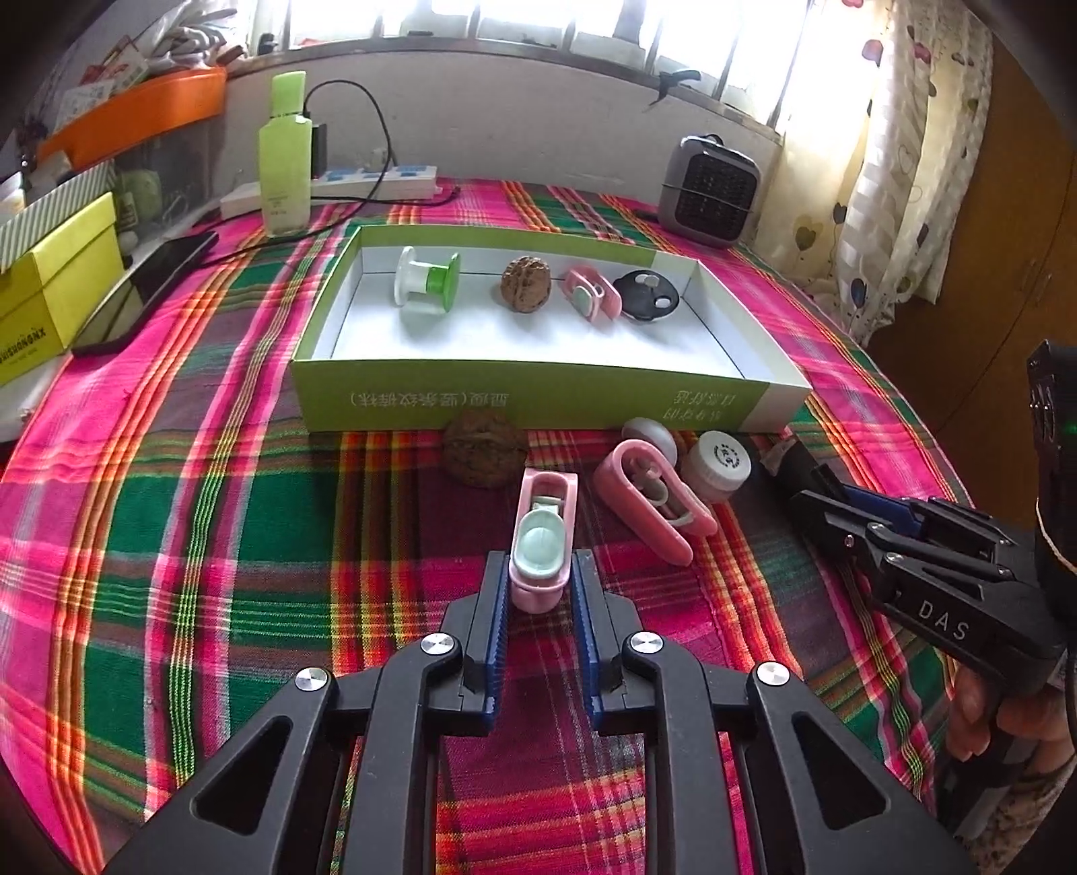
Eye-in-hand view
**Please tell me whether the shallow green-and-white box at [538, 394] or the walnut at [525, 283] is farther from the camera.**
The walnut.

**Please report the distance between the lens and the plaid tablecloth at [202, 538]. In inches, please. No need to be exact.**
4 in.

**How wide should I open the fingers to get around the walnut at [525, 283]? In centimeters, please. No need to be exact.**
3 cm.

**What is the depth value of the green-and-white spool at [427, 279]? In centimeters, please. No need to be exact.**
20 cm.

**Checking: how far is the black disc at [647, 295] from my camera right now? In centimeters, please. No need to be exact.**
25 cm.

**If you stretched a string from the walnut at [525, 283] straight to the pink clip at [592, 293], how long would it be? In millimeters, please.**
44 mm.

